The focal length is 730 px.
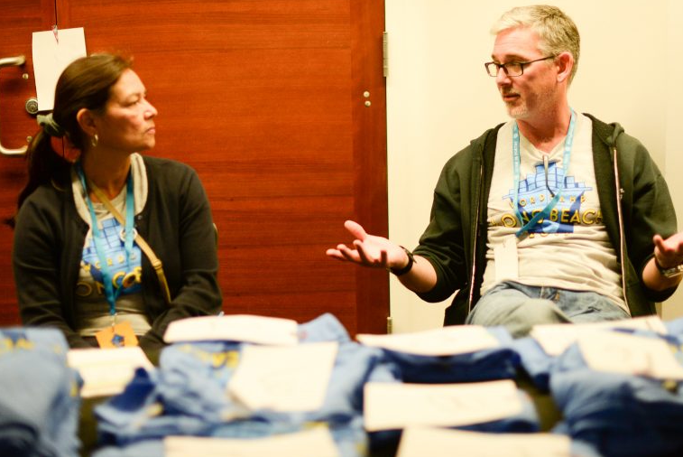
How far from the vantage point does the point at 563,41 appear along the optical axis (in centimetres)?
197

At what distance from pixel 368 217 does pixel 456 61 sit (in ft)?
2.22

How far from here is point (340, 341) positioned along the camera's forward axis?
3.36 feet

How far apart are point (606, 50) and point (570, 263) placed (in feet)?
3.25

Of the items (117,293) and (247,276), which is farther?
(247,276)

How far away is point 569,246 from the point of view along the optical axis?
1.81 m

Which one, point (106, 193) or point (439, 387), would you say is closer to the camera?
point (439, 387)

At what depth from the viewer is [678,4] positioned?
2147mm

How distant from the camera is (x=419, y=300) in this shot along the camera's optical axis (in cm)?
283

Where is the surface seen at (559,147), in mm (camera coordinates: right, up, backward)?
(585, 216, -1922)

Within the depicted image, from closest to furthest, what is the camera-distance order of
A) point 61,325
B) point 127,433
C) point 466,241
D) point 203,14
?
point 127,433
point 61,325
point 466,241
point 203,14

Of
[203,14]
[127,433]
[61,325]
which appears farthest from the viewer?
[203,14]

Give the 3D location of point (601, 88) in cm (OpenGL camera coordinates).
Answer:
(89, 48, -244)

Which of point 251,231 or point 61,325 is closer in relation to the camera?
point 61,325

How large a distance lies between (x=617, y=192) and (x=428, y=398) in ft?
3.86

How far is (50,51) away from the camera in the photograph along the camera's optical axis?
2.72 meters

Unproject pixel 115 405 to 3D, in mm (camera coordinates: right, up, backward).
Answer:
(-257, -201, -852)

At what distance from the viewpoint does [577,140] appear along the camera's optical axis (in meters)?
1.93

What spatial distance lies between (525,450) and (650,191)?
1.32m

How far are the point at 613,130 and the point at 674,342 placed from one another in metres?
1.14

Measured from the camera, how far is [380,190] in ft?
9.19

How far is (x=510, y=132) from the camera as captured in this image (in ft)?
6.59

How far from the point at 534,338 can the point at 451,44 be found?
1868 millimetres
